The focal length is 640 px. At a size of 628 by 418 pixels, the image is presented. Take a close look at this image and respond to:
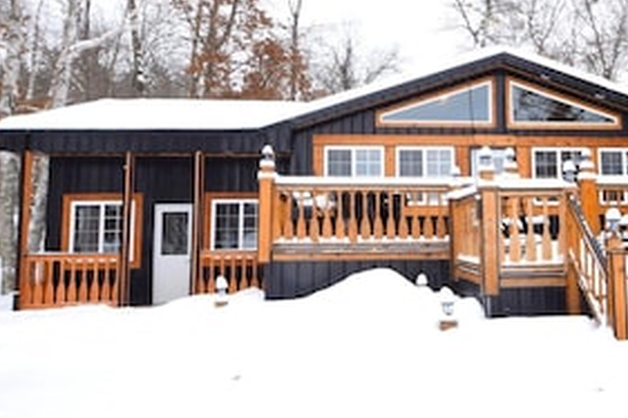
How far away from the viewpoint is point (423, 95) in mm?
11908

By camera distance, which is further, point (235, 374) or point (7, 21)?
point (7, 21)

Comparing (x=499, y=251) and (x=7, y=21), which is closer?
(x=499, y=251)

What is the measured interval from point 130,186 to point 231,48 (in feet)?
35.0

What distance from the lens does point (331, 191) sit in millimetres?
9398

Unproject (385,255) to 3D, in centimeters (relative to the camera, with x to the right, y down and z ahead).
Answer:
(105, 67, 917)

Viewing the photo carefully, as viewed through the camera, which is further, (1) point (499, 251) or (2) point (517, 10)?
(2) point (517, 10)

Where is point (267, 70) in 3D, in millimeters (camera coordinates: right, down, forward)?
(-1516, -4798, 22363)

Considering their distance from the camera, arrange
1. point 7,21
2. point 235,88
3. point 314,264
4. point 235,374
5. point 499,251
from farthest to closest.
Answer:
point 235,88 > point 7,21 > point 314,264 > point 499,251 > point 235,374

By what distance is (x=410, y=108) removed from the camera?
39.3 feet

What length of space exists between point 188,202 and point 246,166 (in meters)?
1.36

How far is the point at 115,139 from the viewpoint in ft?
39.5

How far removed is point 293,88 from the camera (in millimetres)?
23345

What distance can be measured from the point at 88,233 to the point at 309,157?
15.5ft

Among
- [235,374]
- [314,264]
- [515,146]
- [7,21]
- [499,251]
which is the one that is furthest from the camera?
[7,21]

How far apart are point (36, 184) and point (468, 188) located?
13.1 metres

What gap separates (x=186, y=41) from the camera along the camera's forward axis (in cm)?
2224

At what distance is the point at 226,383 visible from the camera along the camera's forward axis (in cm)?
548

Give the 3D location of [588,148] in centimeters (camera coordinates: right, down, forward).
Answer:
(527, -115, 1144)

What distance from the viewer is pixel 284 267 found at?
9297mm

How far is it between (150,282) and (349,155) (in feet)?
15.3

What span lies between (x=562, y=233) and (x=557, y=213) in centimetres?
64

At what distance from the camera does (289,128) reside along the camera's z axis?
1178 cm
